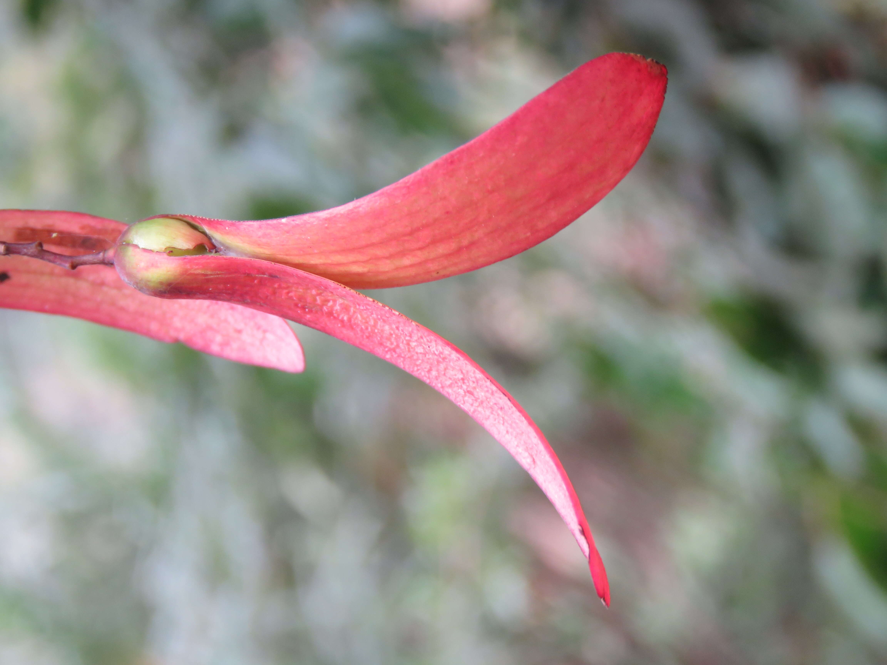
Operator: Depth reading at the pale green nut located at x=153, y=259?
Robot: ~75 mm
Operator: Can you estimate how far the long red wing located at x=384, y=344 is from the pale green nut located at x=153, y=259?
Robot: ~22 mm
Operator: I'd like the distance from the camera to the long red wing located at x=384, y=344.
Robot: ~71 mm
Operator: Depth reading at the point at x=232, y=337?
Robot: ~85 mm
